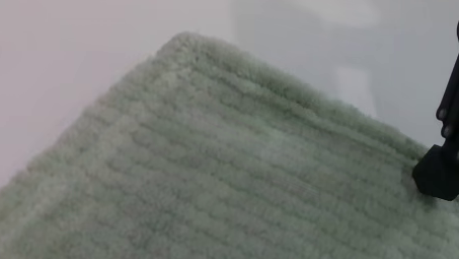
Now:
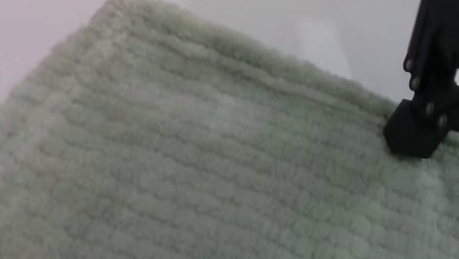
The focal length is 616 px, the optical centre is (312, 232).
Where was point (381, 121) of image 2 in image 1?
[415, 164]
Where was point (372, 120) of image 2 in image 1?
[407, 163]
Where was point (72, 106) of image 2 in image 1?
[139, 129]
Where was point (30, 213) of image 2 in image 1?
[99, 222]
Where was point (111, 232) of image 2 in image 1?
[170, 244]
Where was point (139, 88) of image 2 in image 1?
[199, 118]
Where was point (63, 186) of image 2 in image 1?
[129, 200]
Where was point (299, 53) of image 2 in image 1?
[342, 97]
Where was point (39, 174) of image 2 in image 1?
[107, 187]
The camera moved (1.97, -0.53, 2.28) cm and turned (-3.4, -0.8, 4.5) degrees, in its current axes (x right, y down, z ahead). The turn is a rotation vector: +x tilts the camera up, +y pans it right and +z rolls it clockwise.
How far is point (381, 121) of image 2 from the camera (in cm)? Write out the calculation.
In image 1: (415, 164)
Lens distortion: small
With the camera's turn undone = (415, 164) rotated by (3.4, 0.8, -4.5) degrees = (418, 118)
Parallax in x = 418 - 381 = 37 px
Pixels from centre = 418 - 312 = 106 px
Depth = (focal length · move right - pixels from centre · move ahead) / parallax = (616 · 1.97 - 106 · 2.28) / 37 = (1213.52 - 241.68) / 37 = 971.84 / 37 = 26.3 cm
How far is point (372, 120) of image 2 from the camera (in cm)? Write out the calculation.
In image 1: (407, 163)
Lens distortion: small
With the camera's turn undone = (407, 163) rotated by (3.4, 0.8, -4.5) degrees = (409, 118)
Parallax in x = 409 - 372 = 37 px
Pixels from centre = 409 - 312 = 97 px
Depth = (focal length · move right - pixels from centre · move ahead) / parallax = (616 · 1.97 - 97 · 2.28) / 37 = (1213.52 - 221.16) / 37 = 992.36 / 37 = 26.8 cm
